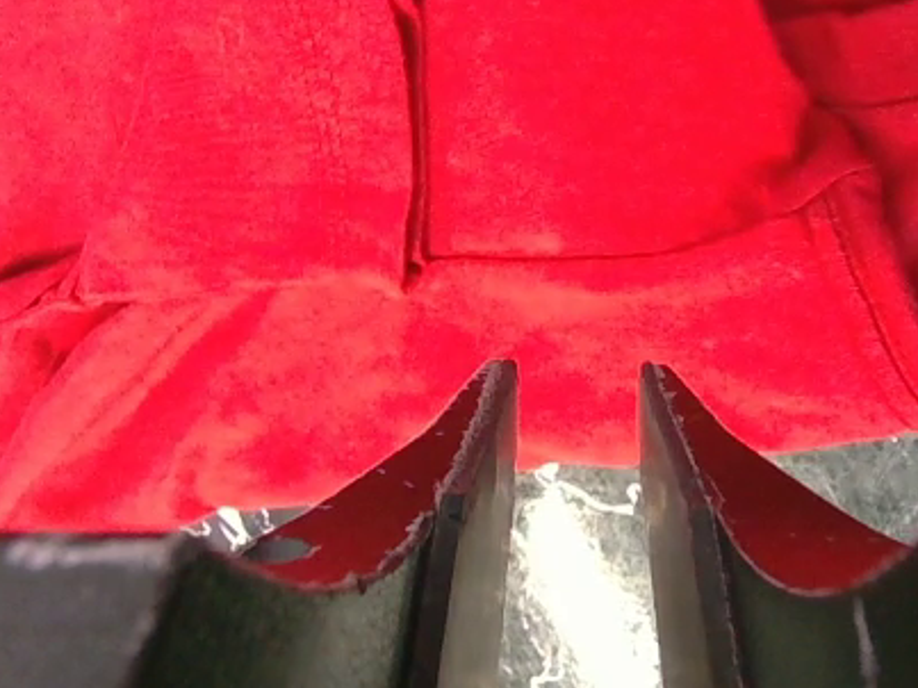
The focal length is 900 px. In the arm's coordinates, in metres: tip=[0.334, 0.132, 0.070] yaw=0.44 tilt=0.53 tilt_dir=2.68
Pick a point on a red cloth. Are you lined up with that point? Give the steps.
Red cloth: at (315, 64)
Where the gripper would land: (656, 264)
Gap right in the picture ≈ -0.082 m
Gap up in the picture ≈ 0.037 m
Picture right, in the arm's axes = (cos(yaw), sin(yaw)) = (cos(0.44), sin(0.44)) = (0.905, 0.426)
Picture up, in the arm's axes = (-sin(yaw), cos(yaw)) = (-0.426, 0.905)
Move = gap right × picture right + gap up × picture up = -0.082 × (0.905, 0.426) + 0.037 × (-0.426, 0.905) = (-0.090, -0.001) m
Target = tip + move = (0.334, 0.132) + (-0.090, -0.001) = (0.244, 0.131) m
Distance to move = √((-0.090)² + (-0.001)²) = 0.090 m
Lined up (within 0.02 m)? 0.090 ≥ 0.02, so no
